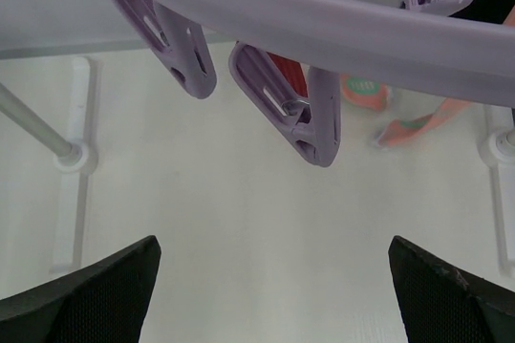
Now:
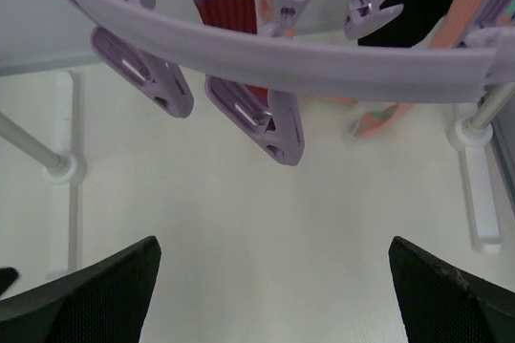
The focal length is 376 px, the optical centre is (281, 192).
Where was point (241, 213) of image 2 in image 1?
[256, 217]
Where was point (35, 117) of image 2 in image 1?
[49, 103]
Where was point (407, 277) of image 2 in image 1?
on the gripper
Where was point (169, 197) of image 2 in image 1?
[182, 195]
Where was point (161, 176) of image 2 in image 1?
[175, 172]
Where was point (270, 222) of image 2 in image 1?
[287, 228]
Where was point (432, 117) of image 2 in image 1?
[463, 129]
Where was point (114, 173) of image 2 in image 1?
[126, 166]
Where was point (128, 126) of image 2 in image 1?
[144, 118]
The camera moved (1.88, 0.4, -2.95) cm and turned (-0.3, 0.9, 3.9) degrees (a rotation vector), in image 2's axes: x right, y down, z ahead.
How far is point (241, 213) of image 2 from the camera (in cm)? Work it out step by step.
Match in image 1: (256, 217)
Lens distortion: small
Corrected for the turn = (256, 217) rotated by (0.3, -0.9, -3.9) degrees = (252, 217)
Disparity in x = 252 − 241 = 11 px
Pixels from centre = 252 − 281 = -29 px
Depth = (focal length × move right − pixels from centre × move ahead) ÷ disparity = (376 × 1.88 − (-29) × (-2.95)) ÷ 11 = (706.88 − 85.55) ÷ 11 = 621.33 ÷ 11 = 56.5 cm
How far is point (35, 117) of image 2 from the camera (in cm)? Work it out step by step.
Match in image 1: (49, 103)
Lens distortion: small
Corrected for the turn = (49, 103) rotated by (0.3, -0.9, -3.9) degrees = (35, 116)
Disparity in y = 116 − 117 = -1 px, too small to triangulate
Depth ≈ 64.6 cm
